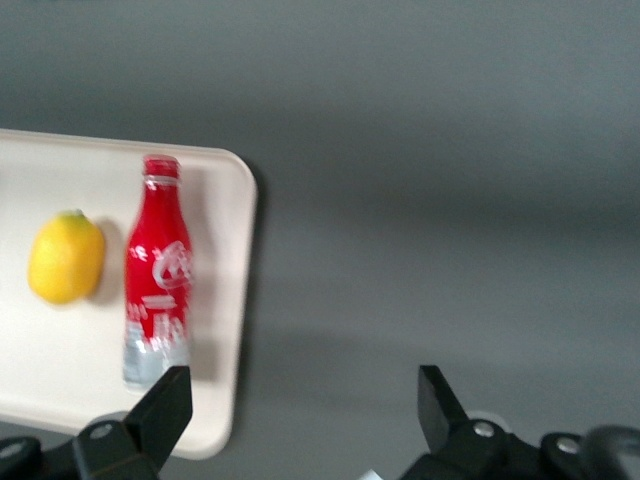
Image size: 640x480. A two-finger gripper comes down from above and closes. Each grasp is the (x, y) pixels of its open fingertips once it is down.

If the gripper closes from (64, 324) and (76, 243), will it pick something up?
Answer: No

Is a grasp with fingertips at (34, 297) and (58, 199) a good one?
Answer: No

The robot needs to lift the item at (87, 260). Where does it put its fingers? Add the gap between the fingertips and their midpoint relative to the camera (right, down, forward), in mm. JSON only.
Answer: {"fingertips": [[66, 307], [86, 207]], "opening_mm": 90, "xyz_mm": [-218, 15, 336]}

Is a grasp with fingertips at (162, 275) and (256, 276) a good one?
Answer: No

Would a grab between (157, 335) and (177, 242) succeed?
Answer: No

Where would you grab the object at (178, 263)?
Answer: [[123, 287], [213, 289]]

